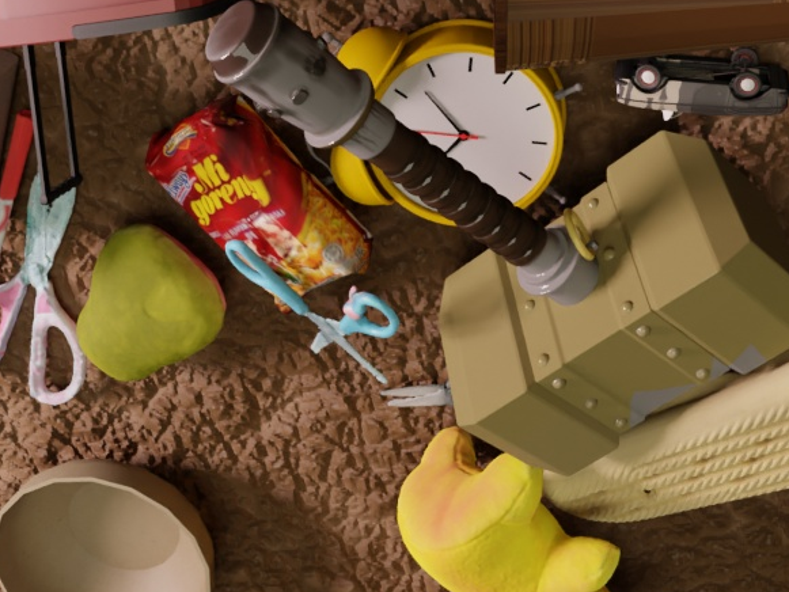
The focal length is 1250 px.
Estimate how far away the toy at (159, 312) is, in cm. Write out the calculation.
Edge pixels: (143, 223), (143, 378)
True size parallel to the image plane: about 9.6 cm
Size in pixels = 378 - 223 = 155 px
Depth = focal length * true size / size in pixels = 1250 * 9.6 / 155 = 77.4 cm
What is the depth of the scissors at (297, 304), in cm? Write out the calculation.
Edge pixels: (224, 249), (396, 332)
True size parallel to the image plane: about 10.9 cm
Size in pixels = sqrt((396 - 224)^2 + (332 - 249)^2) = 191 px
Depth = focal length * true size / size in pixels = 1250 * 10.9 / 191 = 71.3 cm
